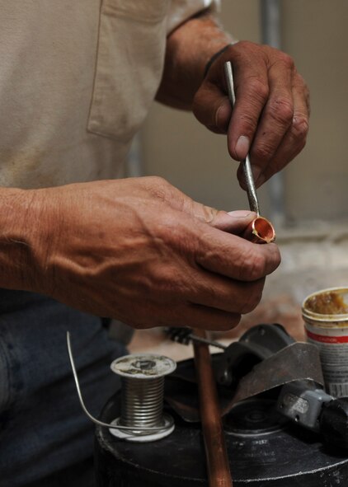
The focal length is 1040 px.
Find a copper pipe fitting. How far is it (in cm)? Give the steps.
Pixel: (260, 231)
Opposite edges: (243, 232), (275, 231)
Size in the image = sqrt((275 - 243)^2 + (232 - 231)^2) = 32 px
Actual size ≈ 1.8 cm
Depth = focal length * actual size / size in the image = 1040 * 1.8 / 32 = 58.5 cm
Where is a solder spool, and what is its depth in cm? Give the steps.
Pixel: (136, 396)
Opposite edges: (68, 331), (154, 440)
Size in the image = sqrt((154 - 68)^2 + (440 - 331)^2) = 139 px
Actual size ≈ 8.6 cm
Depth = focal length * actual size / size in the image = 1040 * 8.6 / 139 = 64.3 cm
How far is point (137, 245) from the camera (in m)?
0.565
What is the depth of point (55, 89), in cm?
72.1
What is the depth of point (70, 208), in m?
0.575
